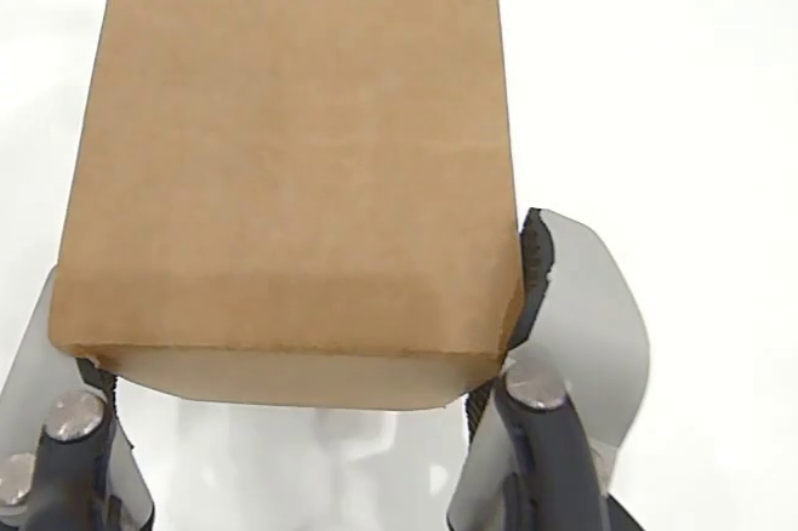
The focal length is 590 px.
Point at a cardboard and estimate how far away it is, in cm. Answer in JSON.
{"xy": [292, 201], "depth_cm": 10.3}
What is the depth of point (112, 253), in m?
0.099
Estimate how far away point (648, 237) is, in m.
0.218
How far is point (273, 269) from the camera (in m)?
0.099
